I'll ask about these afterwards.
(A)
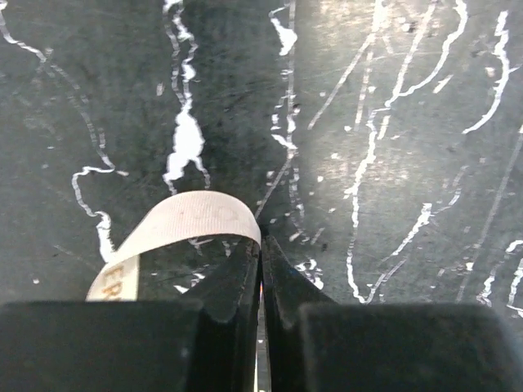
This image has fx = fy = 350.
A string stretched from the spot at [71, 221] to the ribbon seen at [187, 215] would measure five centimetres.
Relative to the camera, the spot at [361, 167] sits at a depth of fourteen centimetres.
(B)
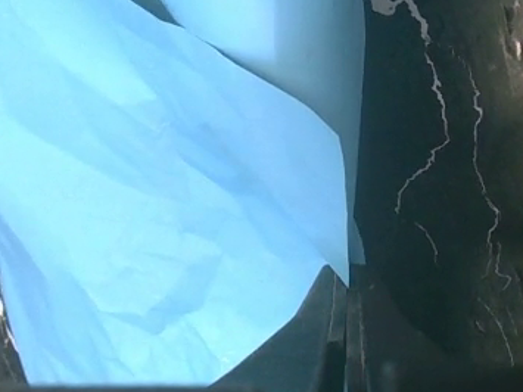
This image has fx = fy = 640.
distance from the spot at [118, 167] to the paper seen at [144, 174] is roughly one centimetre
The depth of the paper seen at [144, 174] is eighteen centimetres.
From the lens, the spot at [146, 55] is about seventeen centimetres away.
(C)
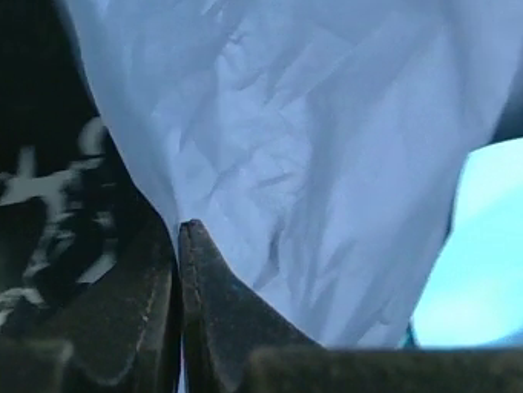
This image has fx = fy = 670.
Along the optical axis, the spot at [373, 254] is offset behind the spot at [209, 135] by seven centimetres.
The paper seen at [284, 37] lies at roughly nineteen centimetres from the camera.
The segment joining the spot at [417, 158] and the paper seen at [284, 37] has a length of nine centimetres.
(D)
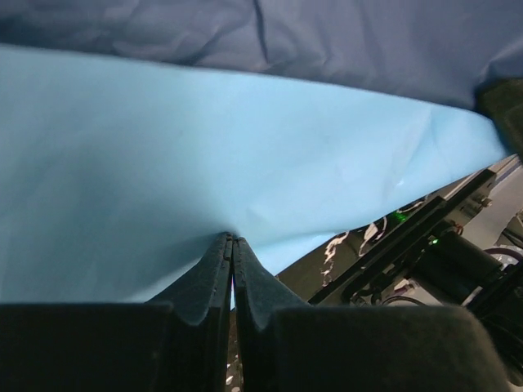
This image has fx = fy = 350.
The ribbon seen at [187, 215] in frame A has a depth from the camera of fourteen centimetres.
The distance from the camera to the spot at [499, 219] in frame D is fifty-one centimetres.
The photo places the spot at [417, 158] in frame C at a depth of twenty-five centimetres.
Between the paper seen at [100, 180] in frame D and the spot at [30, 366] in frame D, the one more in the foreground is the spot at [30, 366] in frame D.
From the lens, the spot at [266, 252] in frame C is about twenty-one centimetres away.
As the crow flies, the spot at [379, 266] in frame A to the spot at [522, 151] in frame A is seven centimetres.
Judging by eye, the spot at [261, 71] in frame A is twelve centimetres from the camera.
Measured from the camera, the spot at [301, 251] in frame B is sixteen centimetres away.
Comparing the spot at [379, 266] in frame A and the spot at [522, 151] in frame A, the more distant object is the spot at [379, 266] in frame A.
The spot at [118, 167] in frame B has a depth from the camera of nineteen centimetres.
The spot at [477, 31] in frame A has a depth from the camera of twelve centimetres.
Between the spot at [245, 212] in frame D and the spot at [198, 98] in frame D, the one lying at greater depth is the spot at [245, 212] in frame D.
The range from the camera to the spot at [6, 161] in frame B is twenty-one centimetres.
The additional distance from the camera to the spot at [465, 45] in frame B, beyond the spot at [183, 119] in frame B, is three centimetres.
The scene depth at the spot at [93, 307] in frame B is twenty centimetres.
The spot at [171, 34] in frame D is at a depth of ten centimetres.
